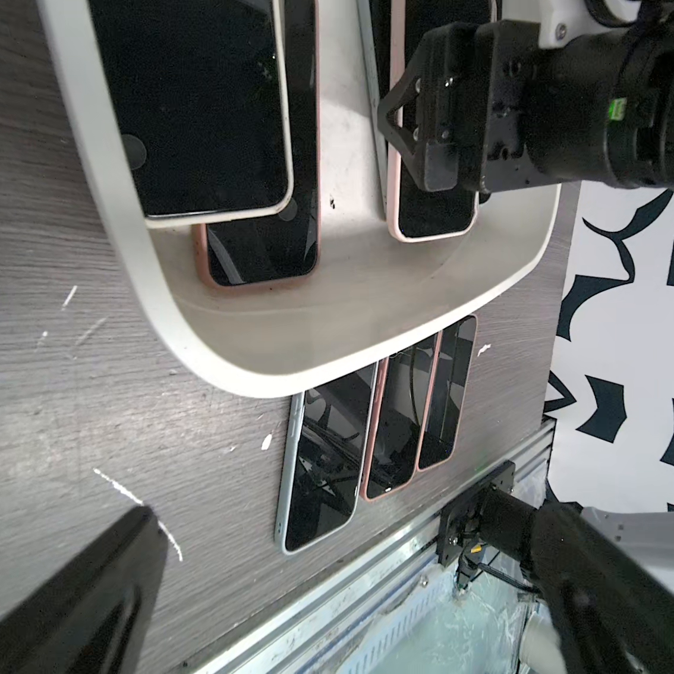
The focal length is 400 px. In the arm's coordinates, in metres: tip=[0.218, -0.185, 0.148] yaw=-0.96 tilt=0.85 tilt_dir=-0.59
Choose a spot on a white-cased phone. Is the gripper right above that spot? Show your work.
White-cased phone: at (192, 83)
Spot straight below the gripper: (130, 381)
Offset right in the picture ≈ 0.020 m
Offset up in the picture ≈ 0.116 m
Picture right, in the arm's axes = (cos(yaw), sin(yaw)) = (cos(-0.96), sin(-0.96)) = (0.574, -0.819)
Picture up, in the arm's axes = (-sin(yaw), cos(yaw)) = (0.819, 0.574)
Move = offset right × picture right + offset up × picture up = 0.020 × (0.574, -0.819) + 0.116 × (0.819, 0.574) = (0.106, 0.050) m
New position = tip + move = (0.218, -0.185) + (0.106, 0.050) = (0.324, -0.135) m
Length of the move = √(0.106² + 0.050²) = 0.117 m
Lined up (within 0.02 m)? 0.117 ≥ 0.02, so no
